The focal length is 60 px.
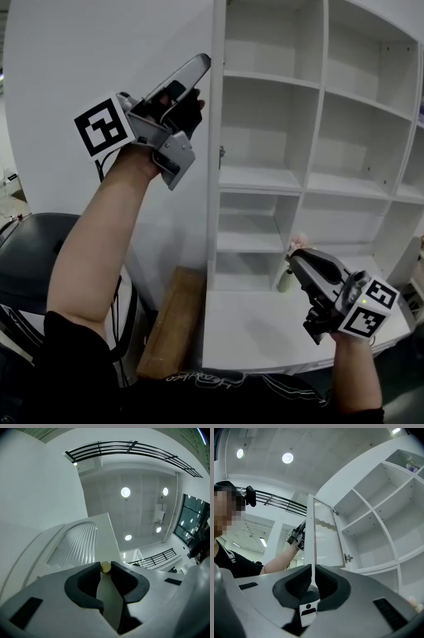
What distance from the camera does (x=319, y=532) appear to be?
0.377 metres

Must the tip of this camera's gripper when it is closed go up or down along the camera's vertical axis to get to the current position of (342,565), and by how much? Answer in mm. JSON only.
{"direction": "down", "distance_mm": 144}

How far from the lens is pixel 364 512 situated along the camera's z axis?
59.6cm

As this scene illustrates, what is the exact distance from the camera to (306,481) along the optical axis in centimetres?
367.0

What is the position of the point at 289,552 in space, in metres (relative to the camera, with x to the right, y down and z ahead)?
(-0.177, 0.118, 0.336)

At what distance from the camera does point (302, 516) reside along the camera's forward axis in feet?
7.641

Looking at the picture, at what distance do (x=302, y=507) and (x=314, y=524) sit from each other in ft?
8.680

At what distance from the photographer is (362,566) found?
18.72 inches

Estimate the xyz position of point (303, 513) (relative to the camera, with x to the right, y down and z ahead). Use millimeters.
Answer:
(-634, -836, 2466)

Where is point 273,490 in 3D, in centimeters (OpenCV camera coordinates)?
(-224.1, -217.8, 232.4)

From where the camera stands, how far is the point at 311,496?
55.5cm

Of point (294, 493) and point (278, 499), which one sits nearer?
point (278, 499)

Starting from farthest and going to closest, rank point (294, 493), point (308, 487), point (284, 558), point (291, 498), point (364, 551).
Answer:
point (308, 487), point (294, 493), point (291, 498), point (364, 551), point (284, 558)

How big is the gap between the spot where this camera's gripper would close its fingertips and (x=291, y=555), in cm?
28.6

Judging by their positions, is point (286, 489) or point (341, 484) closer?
point (341, 484)

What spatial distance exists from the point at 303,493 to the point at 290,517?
2.527m

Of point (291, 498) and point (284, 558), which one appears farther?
point (291, 498)

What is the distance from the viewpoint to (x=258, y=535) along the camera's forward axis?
227.6 centimetres

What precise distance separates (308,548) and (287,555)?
161mm

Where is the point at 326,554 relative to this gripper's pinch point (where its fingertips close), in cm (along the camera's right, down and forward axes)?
(5.7, 6.2, 22.0)

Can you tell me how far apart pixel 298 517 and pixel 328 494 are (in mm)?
1148

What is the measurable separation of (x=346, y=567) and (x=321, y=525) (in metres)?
0.330

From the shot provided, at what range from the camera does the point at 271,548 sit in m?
1.101

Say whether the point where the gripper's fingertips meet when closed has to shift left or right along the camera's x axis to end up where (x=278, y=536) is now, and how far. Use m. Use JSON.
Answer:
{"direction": "left", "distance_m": 0.956}

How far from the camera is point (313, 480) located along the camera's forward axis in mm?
3699

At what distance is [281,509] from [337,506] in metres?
2.041

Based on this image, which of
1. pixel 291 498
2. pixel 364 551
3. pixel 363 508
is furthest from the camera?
pixel 291 498
